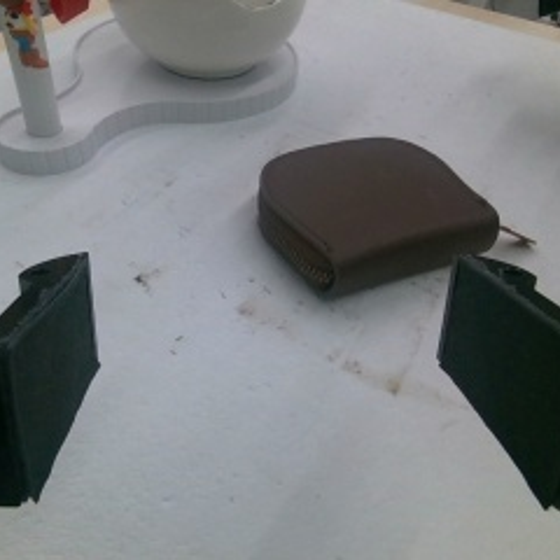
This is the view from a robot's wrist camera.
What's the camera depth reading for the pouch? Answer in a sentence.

Seen from the camera, the pouch lies at a depth of 9.3 inches.

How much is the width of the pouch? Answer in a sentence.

Width-wise, the pouch comes in at 4.3 inches.

